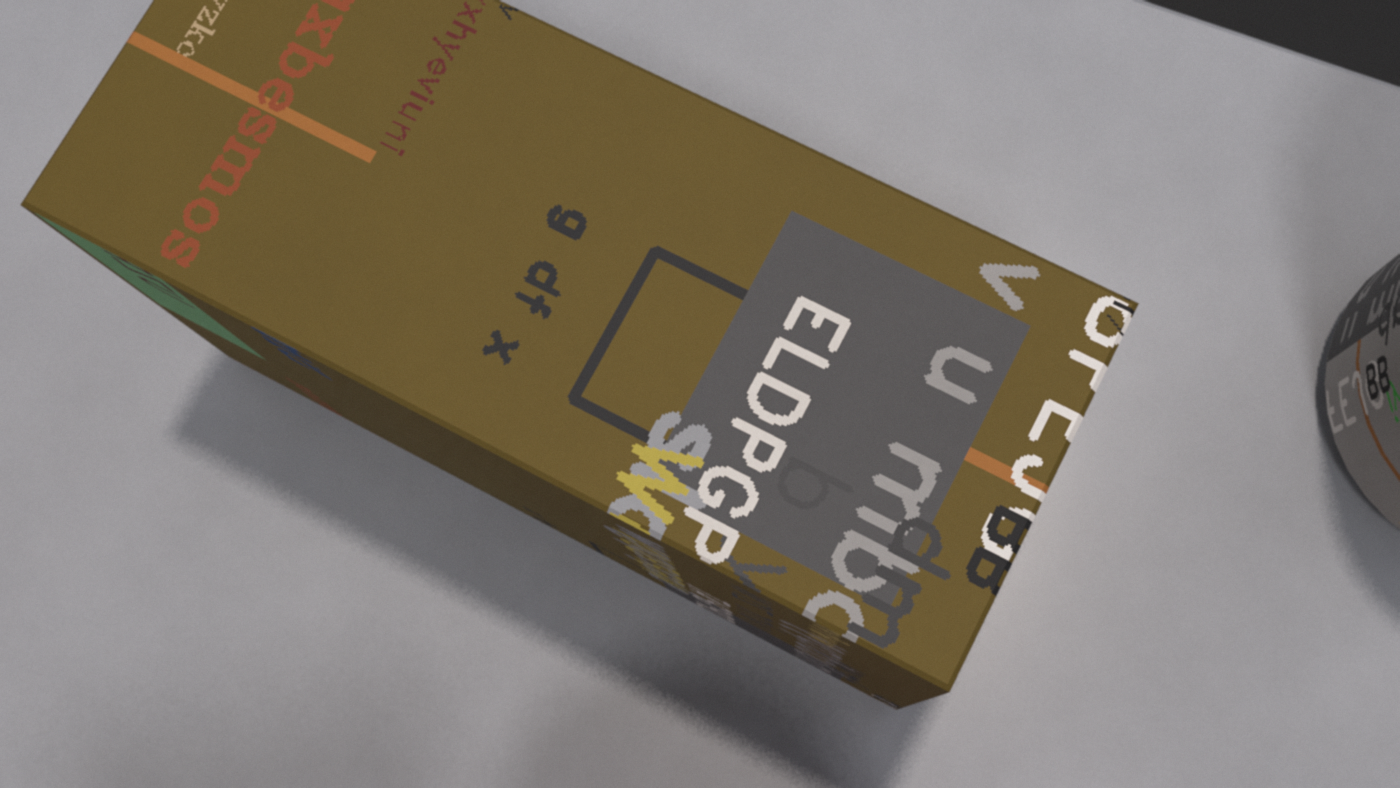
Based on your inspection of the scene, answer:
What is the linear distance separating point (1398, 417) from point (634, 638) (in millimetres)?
150

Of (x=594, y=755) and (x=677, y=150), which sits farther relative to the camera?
(x=594, y=755)

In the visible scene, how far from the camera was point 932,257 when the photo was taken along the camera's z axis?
22.4 cm

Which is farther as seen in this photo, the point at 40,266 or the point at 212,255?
the point at 40,266

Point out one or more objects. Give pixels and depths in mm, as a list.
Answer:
- box (602,307): 225 mm

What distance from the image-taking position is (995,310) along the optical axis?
222 mm

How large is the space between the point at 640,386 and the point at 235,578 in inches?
5.21

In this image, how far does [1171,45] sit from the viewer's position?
0.331 metres

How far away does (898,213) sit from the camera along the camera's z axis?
0.226 meters

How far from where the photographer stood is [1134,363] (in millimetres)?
316

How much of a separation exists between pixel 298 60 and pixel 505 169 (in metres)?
0.038

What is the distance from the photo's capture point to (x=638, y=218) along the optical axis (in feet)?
0.747

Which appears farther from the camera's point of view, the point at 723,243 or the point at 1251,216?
the point at 1251,216

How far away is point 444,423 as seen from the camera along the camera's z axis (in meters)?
0.222

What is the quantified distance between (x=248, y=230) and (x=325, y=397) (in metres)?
0.065

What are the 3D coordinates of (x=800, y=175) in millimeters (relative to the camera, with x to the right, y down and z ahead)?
(15, -33, 228)

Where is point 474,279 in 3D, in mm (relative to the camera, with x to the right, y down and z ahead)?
(-34, -17, 227)

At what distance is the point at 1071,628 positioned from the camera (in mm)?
304
